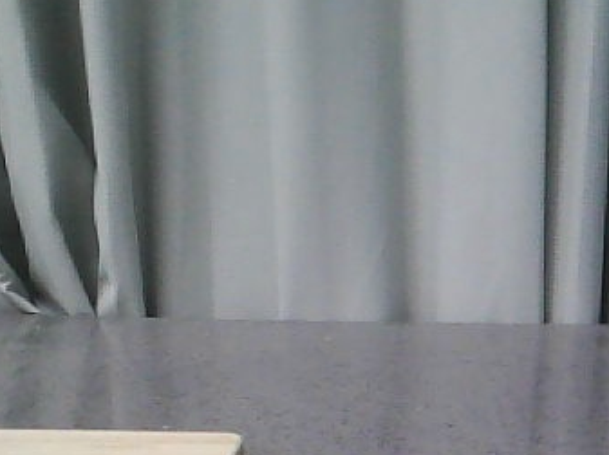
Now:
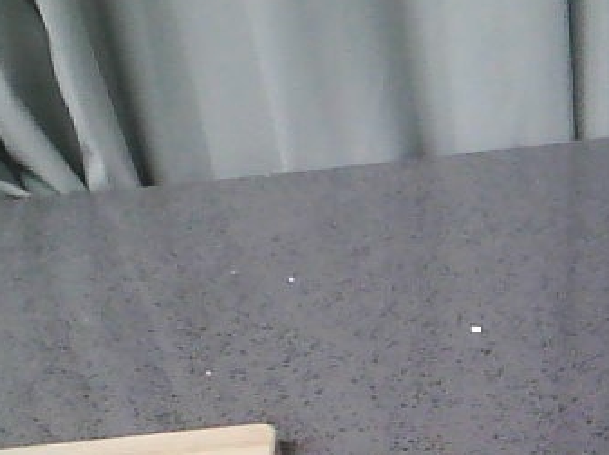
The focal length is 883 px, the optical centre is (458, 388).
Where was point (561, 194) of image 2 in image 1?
[528, 349]
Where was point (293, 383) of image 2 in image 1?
[263, 430]
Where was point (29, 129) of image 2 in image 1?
[58, 250]
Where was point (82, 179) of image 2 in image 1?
[92, 303]
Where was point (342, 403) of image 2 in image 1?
[308, 443]
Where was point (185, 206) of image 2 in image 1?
[183, 330]
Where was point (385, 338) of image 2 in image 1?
[356, 411]
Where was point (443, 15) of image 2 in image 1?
[438, 205]
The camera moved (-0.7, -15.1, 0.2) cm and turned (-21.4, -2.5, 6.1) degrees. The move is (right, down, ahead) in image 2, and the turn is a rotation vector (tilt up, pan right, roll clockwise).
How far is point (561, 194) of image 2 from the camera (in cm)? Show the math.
Match in image 1: (528, 349)
Lens distortion: small
With the camera's turn undone = (528, 349) rotated by (21.4, 2.5, -6.1) degrees = (552, -15)
Shift in y = -15 - 194 = -209 px
Pixels from centre = -15 - 388 = -403 px
Depth = (focal length × move down - pixels from centre × move ahead) / shift = (883 × (-15.1) - (-403) × 0.2) / (-209) = (-13333.3 - (-80.6)) / (-209) = -13252.7 / (-209) = 63.4 cm
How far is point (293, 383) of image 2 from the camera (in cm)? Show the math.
Match in image 1: (263, 430)
Lens distortion: small
With the camera's turn undone = (263, 430) rotated by (21.4, 2.5, -6.1) degrees = (282, 111)
Shift in y = 111 - 383 = -272 px
Pixels from centre = 111 - 388 = -277 px
Depth = (focal length × move down - pixels from centre × move ahead) / shift = (883 × (-15.1) - (-277) × 0.2) / (-272) = (-13333.3 - (-55.4)) / (-272) = -13277.9 / (-272) = 48.8 cm
